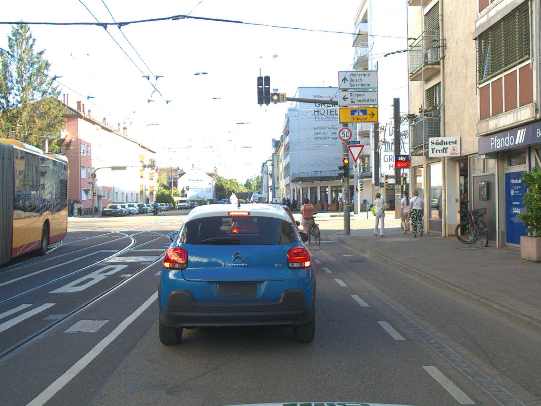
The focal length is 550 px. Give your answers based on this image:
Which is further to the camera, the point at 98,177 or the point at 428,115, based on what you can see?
the point at 98,177

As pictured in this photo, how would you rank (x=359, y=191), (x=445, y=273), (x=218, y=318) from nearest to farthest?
(x=218, y=318) < (x=445, y=273) < (x=359, y=191)

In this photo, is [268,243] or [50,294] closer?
[268,243]

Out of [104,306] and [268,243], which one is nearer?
[268,243]

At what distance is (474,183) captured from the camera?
16515 mm

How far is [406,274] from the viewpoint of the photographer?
11.3m

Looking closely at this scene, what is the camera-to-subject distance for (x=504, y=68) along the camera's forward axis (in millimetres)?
12825

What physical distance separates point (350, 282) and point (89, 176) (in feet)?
226

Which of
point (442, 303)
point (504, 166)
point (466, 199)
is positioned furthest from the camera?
point (466, 199)

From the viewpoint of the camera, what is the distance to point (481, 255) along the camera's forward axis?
12749 millimetres

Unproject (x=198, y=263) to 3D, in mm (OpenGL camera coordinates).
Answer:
(-729, -590, -5615)

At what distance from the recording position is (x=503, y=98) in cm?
1306

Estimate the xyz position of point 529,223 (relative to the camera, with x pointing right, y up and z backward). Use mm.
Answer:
(5572, -426, -11493)

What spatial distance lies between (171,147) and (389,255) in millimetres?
29774

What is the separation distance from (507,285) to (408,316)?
91.1 inches

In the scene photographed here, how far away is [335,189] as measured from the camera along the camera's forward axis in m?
69.9

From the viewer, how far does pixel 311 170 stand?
73.9m

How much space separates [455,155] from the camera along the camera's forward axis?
17.4 metres

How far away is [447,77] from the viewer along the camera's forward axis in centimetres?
1850

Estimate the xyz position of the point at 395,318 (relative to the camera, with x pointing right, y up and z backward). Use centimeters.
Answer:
(170, -149, -736)

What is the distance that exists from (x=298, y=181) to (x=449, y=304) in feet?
213

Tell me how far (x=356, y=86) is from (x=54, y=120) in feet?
184

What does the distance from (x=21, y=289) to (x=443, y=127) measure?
1420 centimetres
